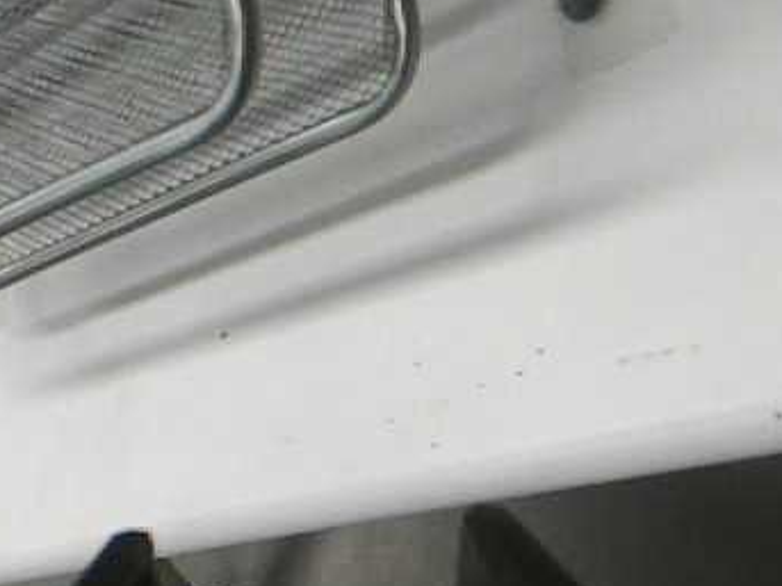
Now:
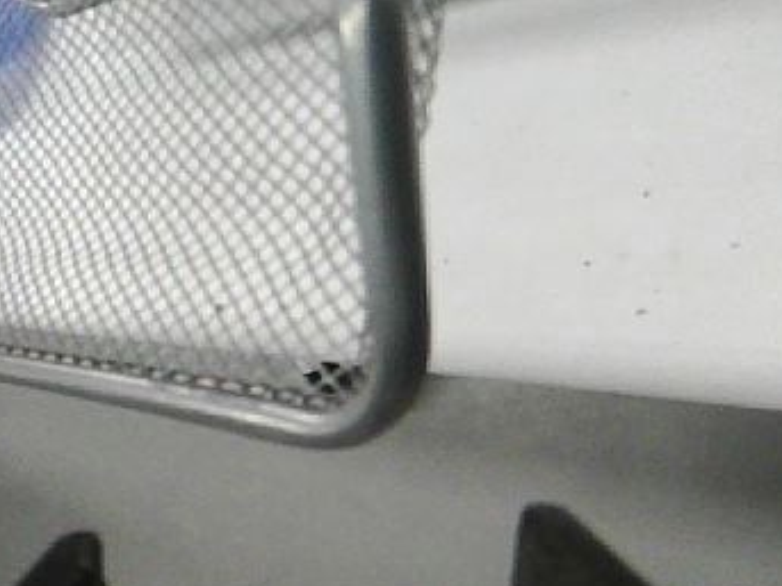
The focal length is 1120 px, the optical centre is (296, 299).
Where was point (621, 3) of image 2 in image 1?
[369, 240]
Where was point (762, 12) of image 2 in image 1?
[459, 232]
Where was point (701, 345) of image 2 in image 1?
[477, 458]
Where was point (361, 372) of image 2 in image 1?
moved
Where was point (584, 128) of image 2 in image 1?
[365, 328]
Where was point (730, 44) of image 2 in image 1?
[445, 256]
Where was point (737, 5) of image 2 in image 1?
[443, 230]
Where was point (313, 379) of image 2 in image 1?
moved
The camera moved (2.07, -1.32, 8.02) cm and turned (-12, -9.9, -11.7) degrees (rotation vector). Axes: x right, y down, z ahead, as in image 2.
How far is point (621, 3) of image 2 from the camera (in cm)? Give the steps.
Same point in image 1: (369, 240)
Lens distortion: small
Corrected for the turn = (369, 240) rotated by (12, 9.9, 11.7) degrees = (609, 32)
Disparity in y = 32 - 3 = 29 px
Pixels from centre = 32 - 299 = -267 px
Depth = (focal length × move down - pixels from centre × move ahead) / disparity = (1120 × (-1.32) - (-267) × 8.02) / 29 = (-1478.4 - (-2141.34)) / 29 = 662.94 / 29 = 22.9 cm
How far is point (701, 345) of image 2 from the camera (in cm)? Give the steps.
Same point in image 1: (477, 458)
Lens distortion: small
Corrected for the turn = (477, 458) rotated by (12, 9.9, 11.7) degrees = (666, 280)
Disparity in y = 280 - 345 = -65 px
Pixels from centre = 280 - 299 = -19 px
Depth = (focal length × move down - pixels from centre × move ahead) / disparity = (1120 × (-1.32) - (-19) × 8.02) / (-65) = (-1478.4 - (-152.38)) / (-65) = -1326.02 / (-65) = 20.4 cm
